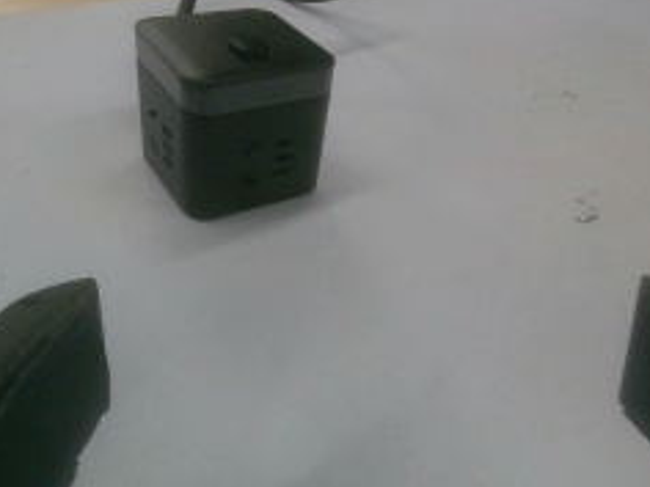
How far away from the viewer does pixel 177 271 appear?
0.20 meters

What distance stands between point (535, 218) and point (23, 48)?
276 millimetres

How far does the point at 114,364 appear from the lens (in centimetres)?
17.0

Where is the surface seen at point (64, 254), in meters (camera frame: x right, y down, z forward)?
(-0.090, 0.004, 0.202)

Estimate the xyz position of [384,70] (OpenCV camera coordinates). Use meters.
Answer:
(0.034, -0.102, 0.356)

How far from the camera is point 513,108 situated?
339 mm

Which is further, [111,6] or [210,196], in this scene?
[111,6]

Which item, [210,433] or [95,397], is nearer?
[95,397]

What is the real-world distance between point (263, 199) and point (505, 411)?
0.12 m

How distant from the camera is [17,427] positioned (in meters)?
0.06

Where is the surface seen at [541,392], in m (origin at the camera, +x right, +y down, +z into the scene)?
(0.067, 0.046, 0.186)

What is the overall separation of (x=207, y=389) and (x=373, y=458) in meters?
0.05

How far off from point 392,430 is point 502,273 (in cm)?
8.8

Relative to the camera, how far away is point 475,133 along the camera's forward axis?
312mm

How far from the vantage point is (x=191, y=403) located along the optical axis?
6.48 inches

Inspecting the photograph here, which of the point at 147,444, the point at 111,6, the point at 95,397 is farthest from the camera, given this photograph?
the point at 111,6

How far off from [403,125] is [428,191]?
2.23 inches

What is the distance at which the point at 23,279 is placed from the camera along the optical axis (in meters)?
0.19

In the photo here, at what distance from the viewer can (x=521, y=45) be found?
0.42 meters

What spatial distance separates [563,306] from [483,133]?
124 millimetres

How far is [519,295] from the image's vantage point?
0.22m

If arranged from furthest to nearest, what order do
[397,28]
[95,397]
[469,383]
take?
[397,28] → [469,383] → [95,397]
